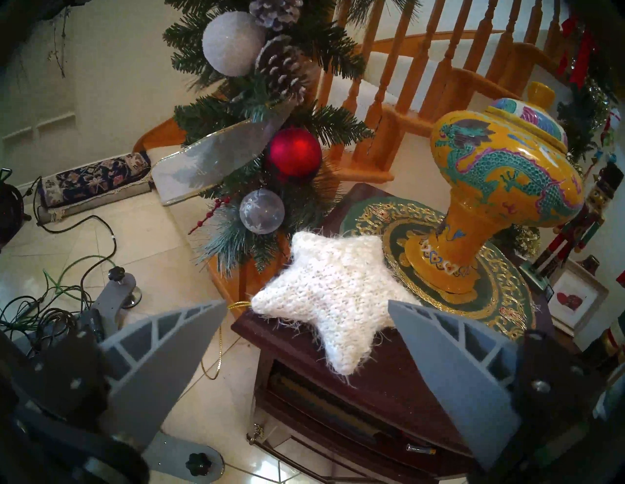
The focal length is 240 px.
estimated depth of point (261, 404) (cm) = 29.0
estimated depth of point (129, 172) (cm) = 123.0
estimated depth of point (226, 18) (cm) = 19.9
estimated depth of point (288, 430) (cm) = 29.6
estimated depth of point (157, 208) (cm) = 126.4
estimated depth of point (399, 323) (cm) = 9.7
